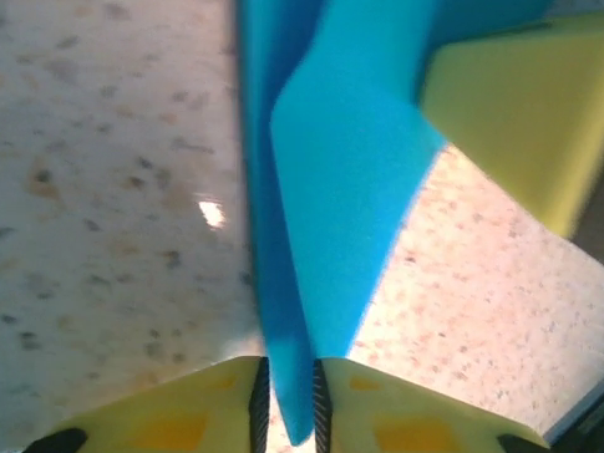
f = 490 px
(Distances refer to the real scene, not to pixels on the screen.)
how far away is the spot at pixel (6, 407) from the spot at pixel (506, 178)
A rough figure will do. Don't use digits. ninety-one millimetres
Looking at this photo, what's the depth of the spot at pixel (325, 194)? A rough figure will do. Don't use digits. ninety-seven millimetres
Can you tell me whether the spot at pixel (532, 19) or the spot at pixel (588, 137) is closer to the camera? the spot at pixel (588, 137)
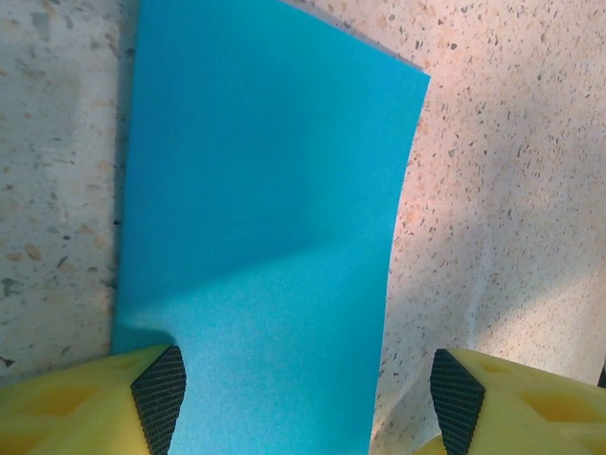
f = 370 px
how far away is the spot at pixel (344, 200) from the spot at pixel (378, 380)
A rough figure will do. Don't use digits. eighty-five millimetres
Looking at this photo, what's the depth of the spot at pixel (136, 295)? A rough figure will do. Don't use digits. eighty-four millimetres
Can you tell me whether the spot at pixel (549, 41) or the spot at pixel (591, 98) is closer to the camera? the spot at pixel (549, 41)
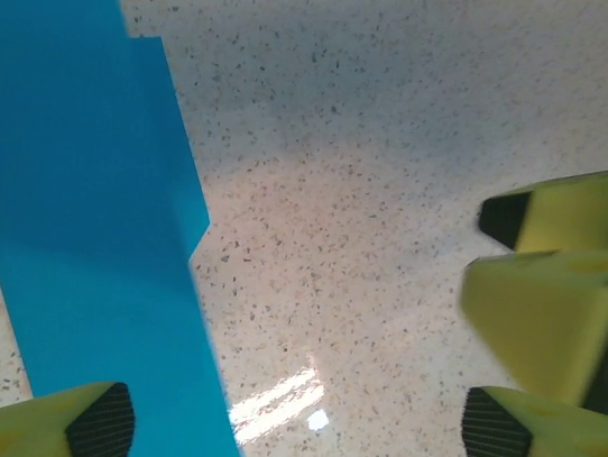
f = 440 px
how far away is the spot at pixel (517, 244) from the spot at pixel (46, 92)
A rough figure will do. Don't use digits. two hundred thirteen millimetres
Looking at this photo, what's the depth of the spot at pixel (145, 94)? A rough figure will do. Don't use digits. two hundred fourteen millimetres
Can you tell me whether the spot at pixel (46, 92) or the spot at pixel (390, 170) is closer to the camera? the spot at pixel (46, 92)
